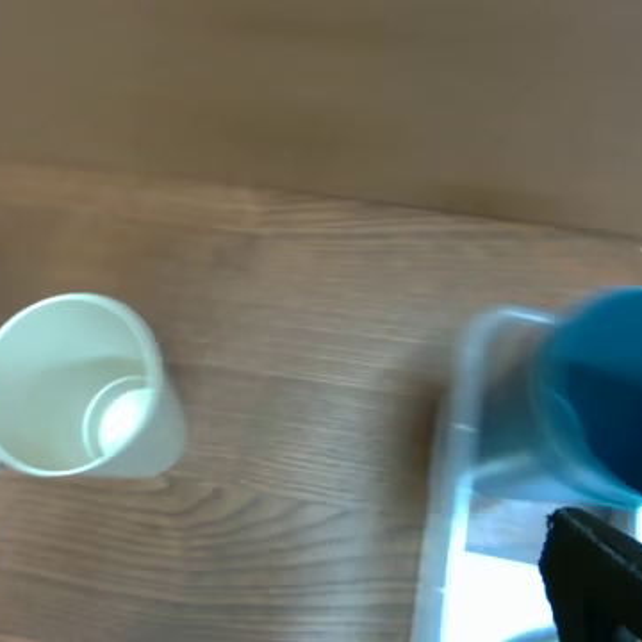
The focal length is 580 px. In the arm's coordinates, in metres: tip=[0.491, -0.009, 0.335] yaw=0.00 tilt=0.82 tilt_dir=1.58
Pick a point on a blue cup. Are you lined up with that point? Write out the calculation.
Blue cup: at (623, 416)
Where the gripper would land if lowered straight down: (274, 538)
Error right in the picture ≈ 0.187 m
Error up in the picture ≈ 0.061 m
Picture right, in the arm's axes = (cos(yaw), sin(yaw)) = (cos(0.00), sin(0.00)) = (1.000, 0.000)
Picture up, in the arm's axes = (-sin(yaw), cos(yaw)) = (0.000, 1.000)
Move = error right * picture right + error up * picture up = 0.187 * (1.000, 0.000) + 0.061 * (0.000, 1.000) = (0.187, 0.061) m
New position = tip + move = (0.491, -0.009) + (0.187, 0.061) = (0.678, 0.052) m
Distance to move = sqrt(0.187^2 + 0.061^2) = 0.197 m
Lined up (within 0.02 m)? 0.197 >= 0.02, so no
